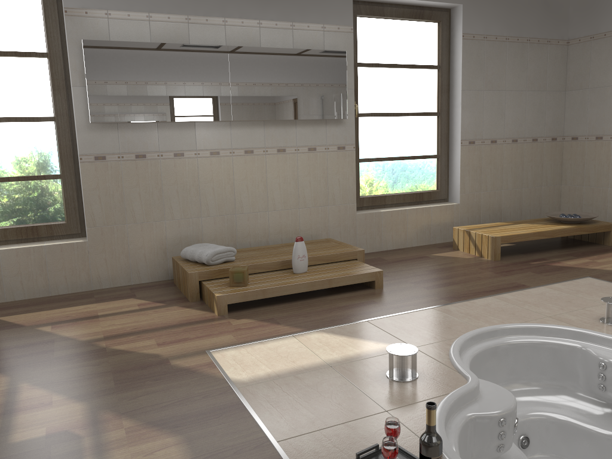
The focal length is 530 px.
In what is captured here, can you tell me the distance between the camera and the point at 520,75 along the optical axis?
5.75 metres

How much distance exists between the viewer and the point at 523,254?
4.93 m

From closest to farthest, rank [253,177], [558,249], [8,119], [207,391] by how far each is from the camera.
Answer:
1. [207,391]
2. [8,119]
3. [253,177]
4. [558,249]

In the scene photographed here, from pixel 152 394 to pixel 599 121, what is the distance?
5.45 m

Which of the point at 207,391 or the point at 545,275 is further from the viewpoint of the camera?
the point at 545,275

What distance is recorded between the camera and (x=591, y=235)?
5.38 meters

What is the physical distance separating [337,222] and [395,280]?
1.05m

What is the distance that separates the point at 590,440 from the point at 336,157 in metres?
3.07

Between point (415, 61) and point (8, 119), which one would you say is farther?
point (415, 61)

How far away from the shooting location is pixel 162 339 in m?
3.10

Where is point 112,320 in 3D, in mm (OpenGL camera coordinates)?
(-1271, -593, -3473)

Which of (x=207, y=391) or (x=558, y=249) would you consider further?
(x=558, y=249)

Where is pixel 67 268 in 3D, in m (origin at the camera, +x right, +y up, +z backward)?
(-1.85, -0.30, -4.12)

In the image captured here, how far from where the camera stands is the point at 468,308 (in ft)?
11.4

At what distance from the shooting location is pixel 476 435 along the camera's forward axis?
7.40ft

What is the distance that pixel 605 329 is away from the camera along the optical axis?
3025 mm

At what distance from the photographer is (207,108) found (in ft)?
14.2

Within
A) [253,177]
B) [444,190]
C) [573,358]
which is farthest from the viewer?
[444,190]

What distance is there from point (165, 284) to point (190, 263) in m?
0.42

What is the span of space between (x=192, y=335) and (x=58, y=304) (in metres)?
1.34

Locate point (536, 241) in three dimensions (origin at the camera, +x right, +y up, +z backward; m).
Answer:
(2.41, -0.12, -5.54)

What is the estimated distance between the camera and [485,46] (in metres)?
5.50

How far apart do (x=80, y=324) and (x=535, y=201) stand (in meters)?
4.99
